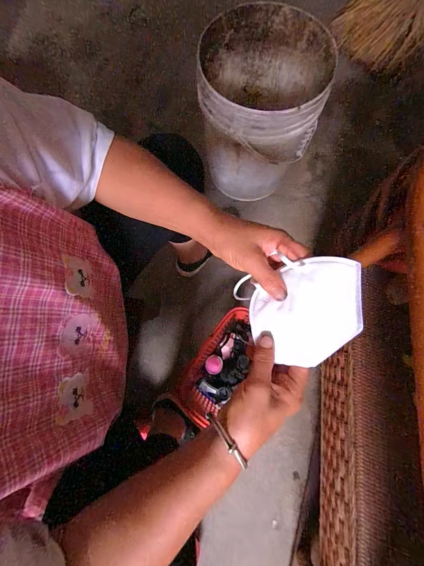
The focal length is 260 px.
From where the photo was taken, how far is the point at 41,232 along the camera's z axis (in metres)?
0.253

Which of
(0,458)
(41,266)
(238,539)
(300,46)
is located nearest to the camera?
(0,458)

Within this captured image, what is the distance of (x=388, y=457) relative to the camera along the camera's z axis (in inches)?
16.44

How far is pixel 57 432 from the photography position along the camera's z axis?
0.830ft

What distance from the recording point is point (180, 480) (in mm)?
266

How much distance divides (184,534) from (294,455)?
0.556 m

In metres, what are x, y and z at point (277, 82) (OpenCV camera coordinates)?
(0.180, -0.552, 0.689)

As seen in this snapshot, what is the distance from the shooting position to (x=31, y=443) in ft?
0.747

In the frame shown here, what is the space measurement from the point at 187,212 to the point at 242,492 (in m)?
0.745

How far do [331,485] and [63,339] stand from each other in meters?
0.562

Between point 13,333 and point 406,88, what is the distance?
3.648 ft

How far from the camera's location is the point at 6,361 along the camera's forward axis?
224 mm

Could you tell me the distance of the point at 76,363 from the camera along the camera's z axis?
0.941 feet

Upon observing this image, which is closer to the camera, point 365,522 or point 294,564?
point 365,522

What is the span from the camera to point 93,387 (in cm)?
30.8

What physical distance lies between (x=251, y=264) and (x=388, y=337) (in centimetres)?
34.0

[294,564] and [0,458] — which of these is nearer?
[0,458]

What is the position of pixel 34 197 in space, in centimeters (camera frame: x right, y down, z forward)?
(-16.7, -8.1, 24.5)

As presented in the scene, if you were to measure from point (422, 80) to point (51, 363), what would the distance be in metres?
1.126

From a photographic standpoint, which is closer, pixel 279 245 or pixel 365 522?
pixel 279 245

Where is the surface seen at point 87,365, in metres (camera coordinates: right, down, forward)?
(-0.143, 0.094, 0.303)

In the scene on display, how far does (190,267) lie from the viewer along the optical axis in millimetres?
764

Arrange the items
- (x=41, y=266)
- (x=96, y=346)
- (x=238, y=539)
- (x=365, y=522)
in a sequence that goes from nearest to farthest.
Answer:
(x=41, y=266) → (x=96, y=346) → (x=365, y=522) → (x=238, y=539)
